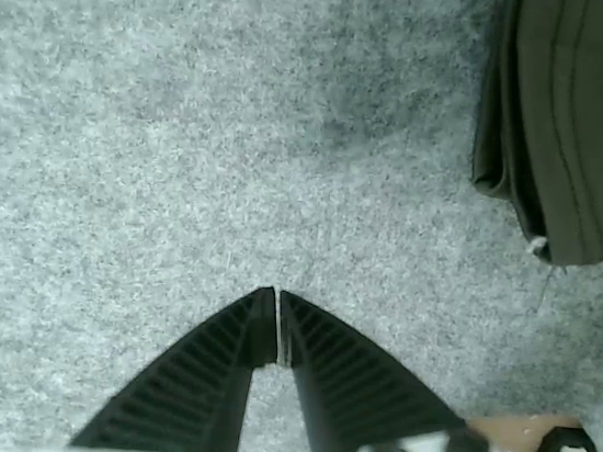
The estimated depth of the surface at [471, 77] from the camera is 15.9 cm.
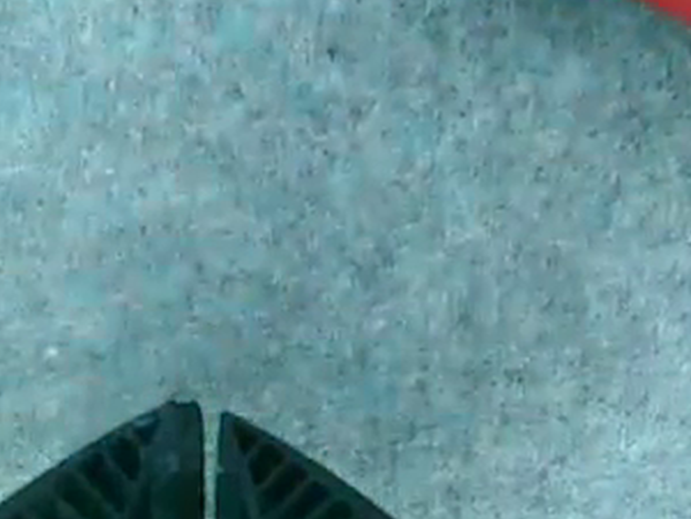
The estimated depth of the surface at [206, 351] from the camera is 22.4 cm.
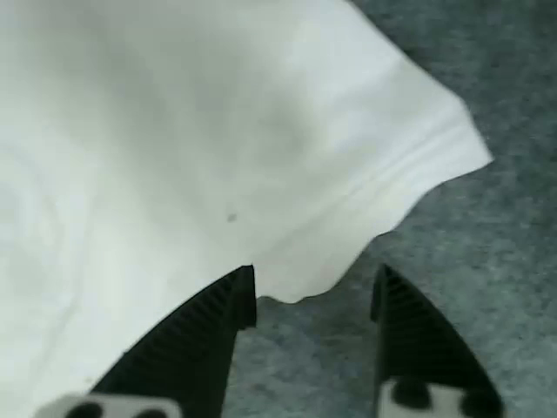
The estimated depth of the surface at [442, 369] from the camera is 8.1 cm.
